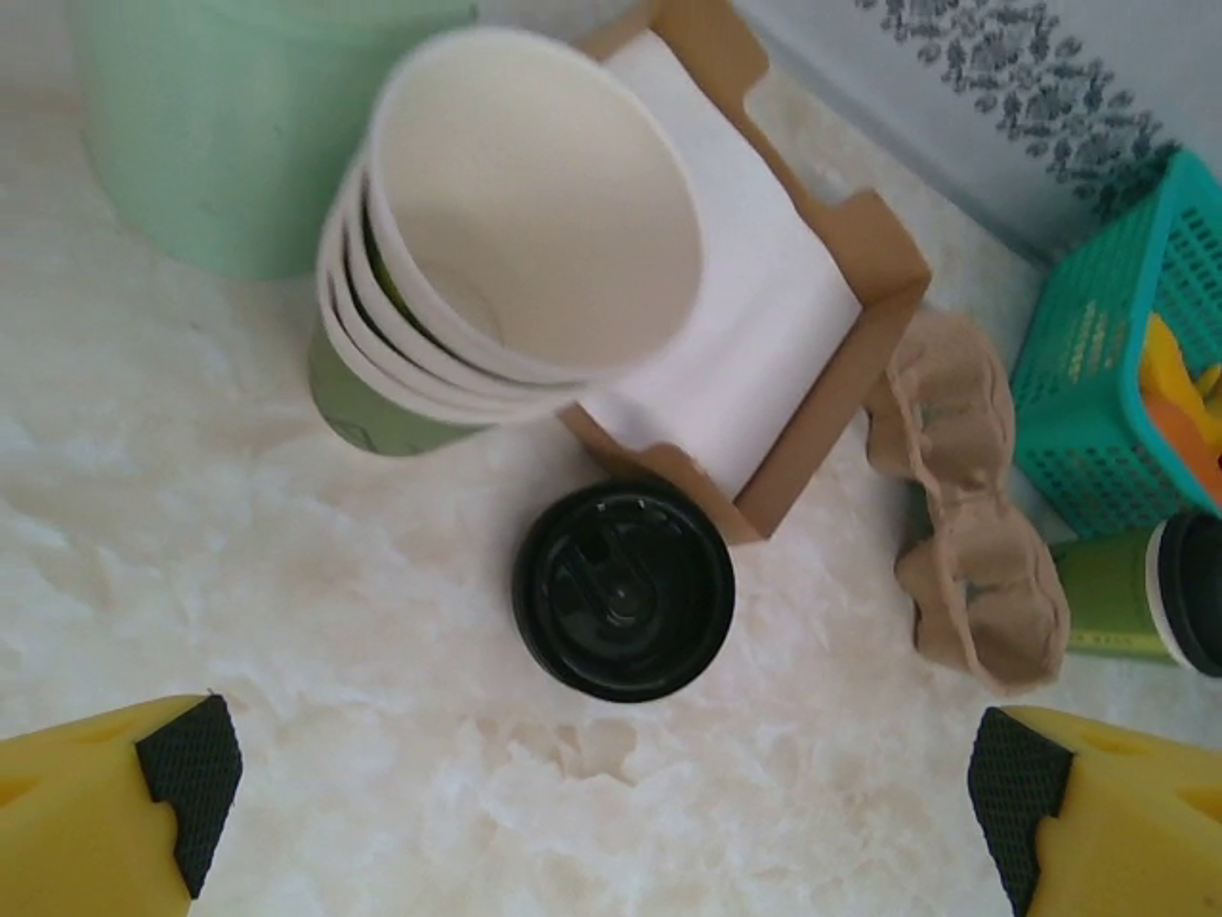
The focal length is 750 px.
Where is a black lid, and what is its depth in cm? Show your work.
Position in the image: (621, 572)
Edges: (514, 592), (734, 592)
Apparent size = 734 - 514 = 220 px
Real size ≈ 9.2 cm
Distance from the camera = focal length × real size / apparent size = 750 × 9.2 / 220 = 31.4 cm
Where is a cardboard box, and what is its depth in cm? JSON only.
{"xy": [884, 268], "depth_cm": 43.0}
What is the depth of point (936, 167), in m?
0.554
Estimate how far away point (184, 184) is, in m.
0.235
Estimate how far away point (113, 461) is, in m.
0.257
